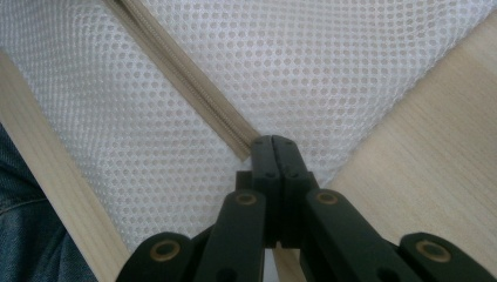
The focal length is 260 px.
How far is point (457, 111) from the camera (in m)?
0.106
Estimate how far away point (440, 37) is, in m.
0.108
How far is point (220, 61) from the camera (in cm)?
11.9
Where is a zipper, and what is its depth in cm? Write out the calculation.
Location: (181, 75)
Edge pixels: (171, 82), (192, 63)
Span in pixels = √((192 − 171)² + (82 − 63)²) = 28 px
Actual span ≈ 1.3 cm
Distance from the camera = focal length × actual span / span in pixels = 260 × 1.3 / 28 = 12.1 cm
